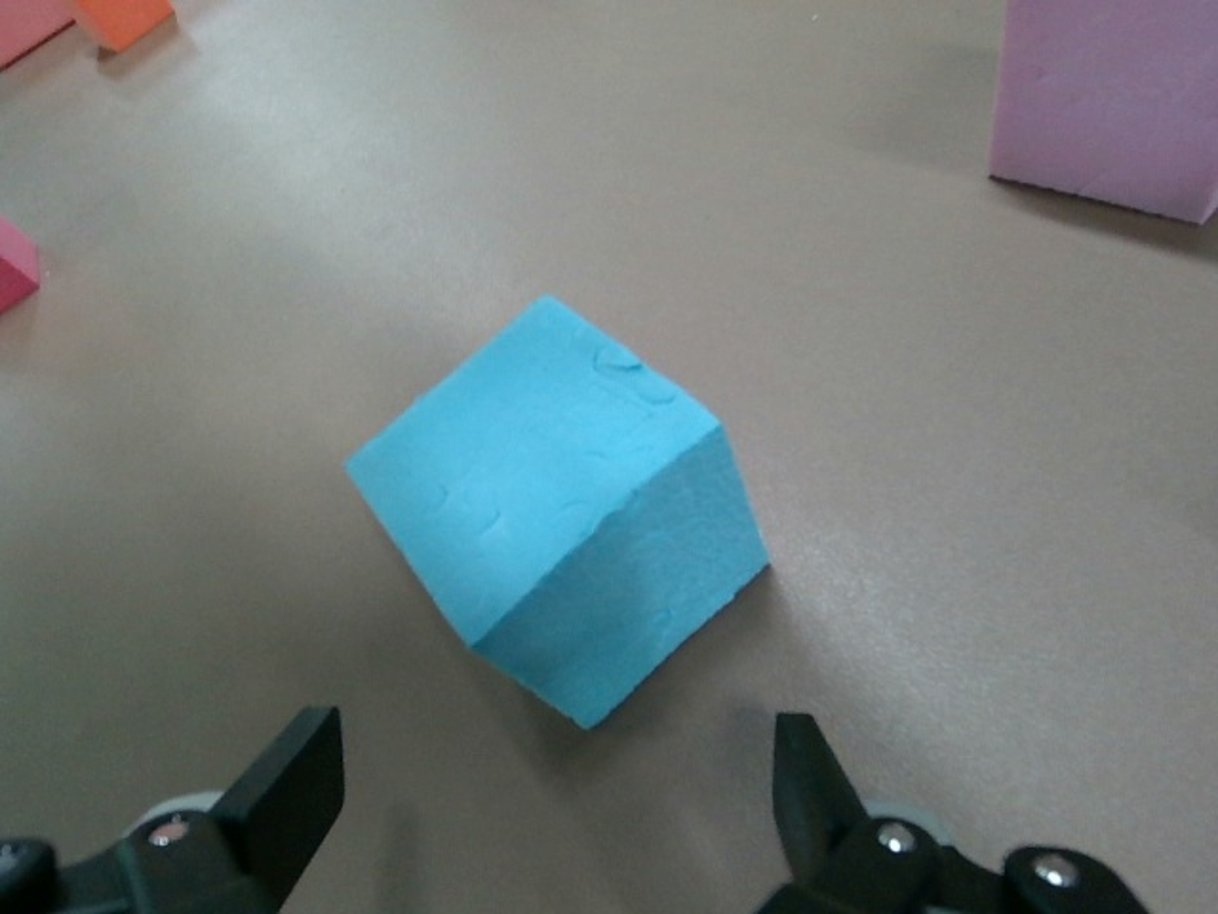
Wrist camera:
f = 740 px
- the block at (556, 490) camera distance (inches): 5.5
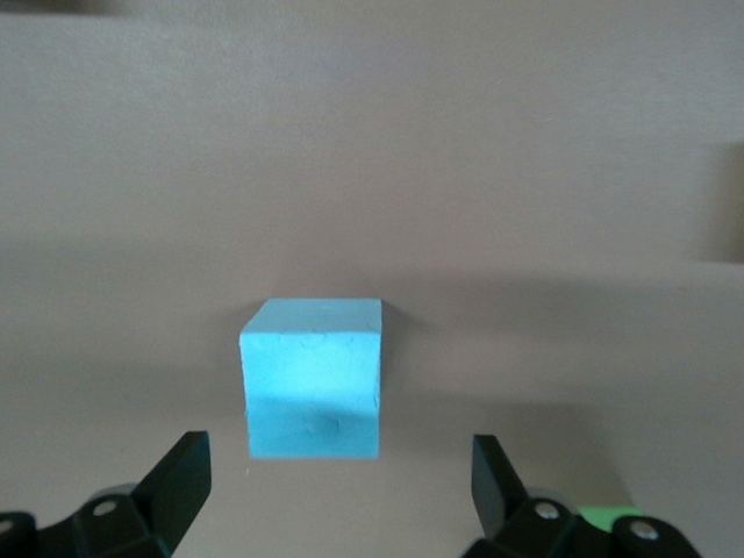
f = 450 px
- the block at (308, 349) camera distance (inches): 7.1
